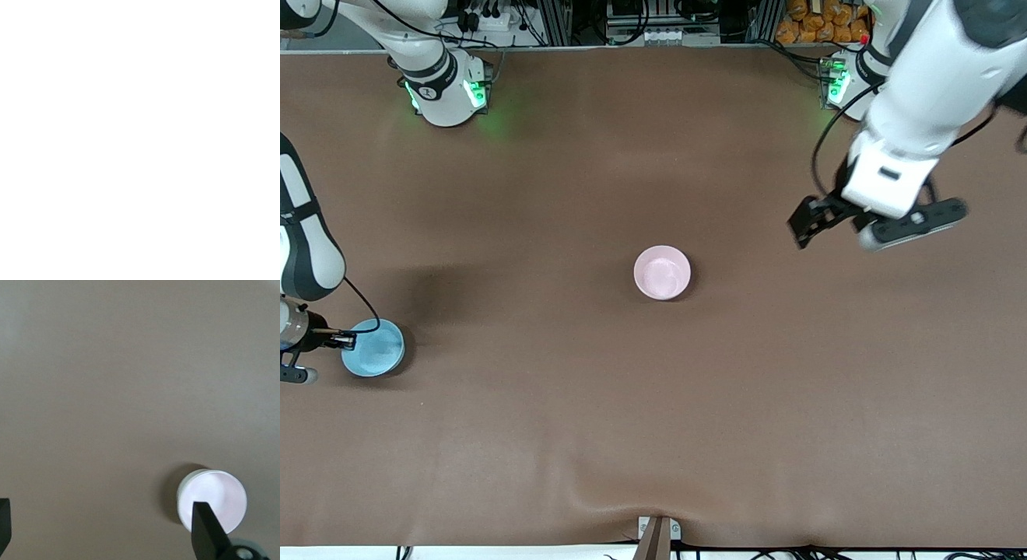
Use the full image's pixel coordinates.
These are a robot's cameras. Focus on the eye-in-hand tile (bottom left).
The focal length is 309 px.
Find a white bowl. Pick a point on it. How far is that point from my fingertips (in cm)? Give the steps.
Where the fingertips would meet: pixel (101, 518), depth ≈ 16.4 cm
White bowl: pixel (181, 494), depth ≈ 52.2 cm
Ahead = object depth - fingertip depth = 52.2 - 16.4 = 35.8 cm
Right of the fingertips ≈ 11.3 cm
Down from the fingertips ≈ 9.5 cm
Straight-line distance = √(ahead² + right² + down²) = √(35.8² + 11.3² + 9.5²) = 38.7 cm
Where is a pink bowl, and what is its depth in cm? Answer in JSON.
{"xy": [218, 495], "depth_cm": 54.2}
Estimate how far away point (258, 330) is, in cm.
55.9
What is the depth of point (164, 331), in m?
0.54
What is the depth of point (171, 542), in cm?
57.3
